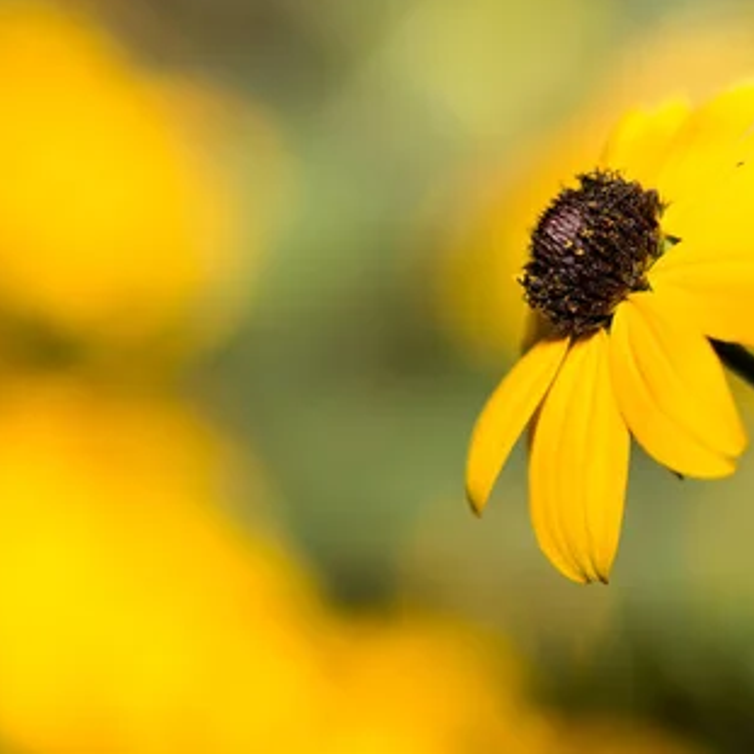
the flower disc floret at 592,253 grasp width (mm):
15
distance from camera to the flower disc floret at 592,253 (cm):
21.4
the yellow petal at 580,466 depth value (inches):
8.0
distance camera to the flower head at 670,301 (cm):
20.6
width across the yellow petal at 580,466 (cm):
0.8
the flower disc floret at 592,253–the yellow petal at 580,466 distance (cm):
2.1
